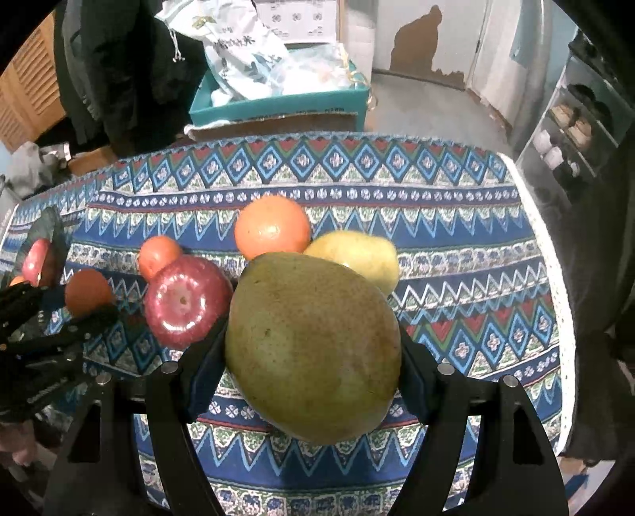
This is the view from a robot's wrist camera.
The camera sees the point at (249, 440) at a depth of 14.3 cm.
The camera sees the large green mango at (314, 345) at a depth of 7.5 cm.
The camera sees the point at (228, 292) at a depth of 16.4 cm.
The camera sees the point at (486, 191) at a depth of 22.8 cm.
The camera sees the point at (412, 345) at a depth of 8.8 cm.
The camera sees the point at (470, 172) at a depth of 23.7 cm.
